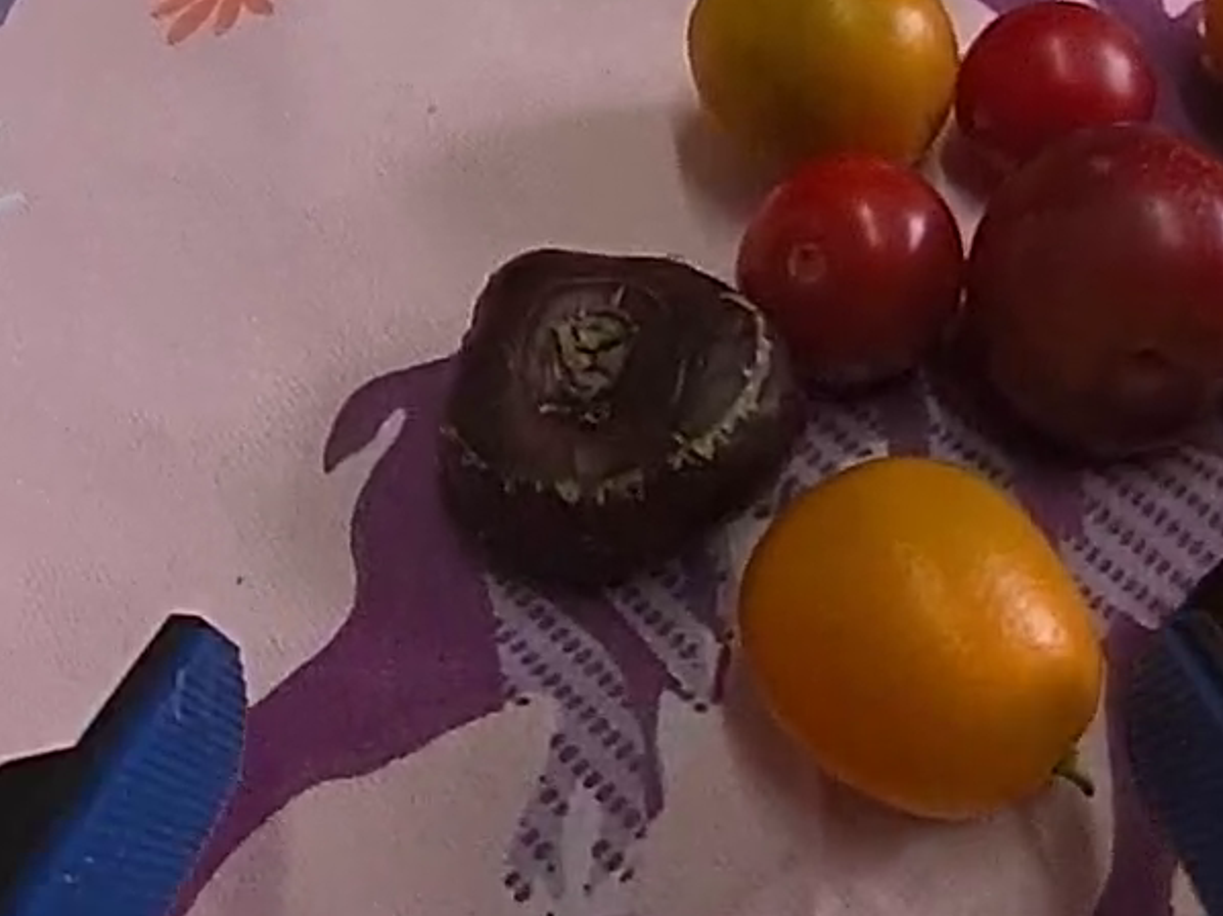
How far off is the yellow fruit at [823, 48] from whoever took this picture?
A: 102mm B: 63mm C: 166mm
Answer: C
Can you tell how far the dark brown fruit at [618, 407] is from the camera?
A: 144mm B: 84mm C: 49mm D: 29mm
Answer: A
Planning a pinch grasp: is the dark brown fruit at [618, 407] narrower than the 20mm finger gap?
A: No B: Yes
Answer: A
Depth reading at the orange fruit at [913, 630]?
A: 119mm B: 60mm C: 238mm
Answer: A
